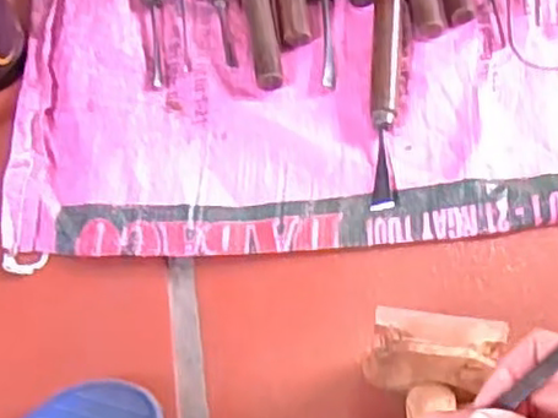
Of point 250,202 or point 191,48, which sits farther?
point 191,48

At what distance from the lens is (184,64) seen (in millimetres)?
611

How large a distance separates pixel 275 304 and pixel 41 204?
0.169 metres

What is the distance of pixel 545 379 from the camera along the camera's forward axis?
38.0 centimetres

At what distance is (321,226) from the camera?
1.793 feet

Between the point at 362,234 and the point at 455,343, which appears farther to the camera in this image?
the point at 362,234

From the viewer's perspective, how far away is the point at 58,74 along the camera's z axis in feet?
1.987

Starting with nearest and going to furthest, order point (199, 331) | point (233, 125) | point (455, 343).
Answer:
1. point (455, 343)
2. point (199, 331)
3. point (233, 125)

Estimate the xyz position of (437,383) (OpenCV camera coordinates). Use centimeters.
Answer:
(8.7, 9.6, 44.8)

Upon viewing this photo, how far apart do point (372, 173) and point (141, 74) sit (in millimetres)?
184

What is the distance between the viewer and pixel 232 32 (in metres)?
0.619

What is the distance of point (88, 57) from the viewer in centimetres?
60.6

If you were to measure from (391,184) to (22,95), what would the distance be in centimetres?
26.7

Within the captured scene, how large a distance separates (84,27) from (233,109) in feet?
0.419

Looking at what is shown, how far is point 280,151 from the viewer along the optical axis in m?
0.575

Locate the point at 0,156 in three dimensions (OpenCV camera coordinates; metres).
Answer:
(-0.186, -0.036, 0.585)

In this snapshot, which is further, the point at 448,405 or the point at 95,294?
the point at 95,294

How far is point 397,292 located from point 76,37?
0.297m

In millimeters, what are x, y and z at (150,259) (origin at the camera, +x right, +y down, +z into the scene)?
(-82, 32, 553)

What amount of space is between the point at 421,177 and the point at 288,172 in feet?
0.299

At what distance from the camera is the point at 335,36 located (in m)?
0.605

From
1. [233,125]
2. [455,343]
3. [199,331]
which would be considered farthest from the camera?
[233,125]

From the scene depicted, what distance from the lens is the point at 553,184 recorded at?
0.530 m
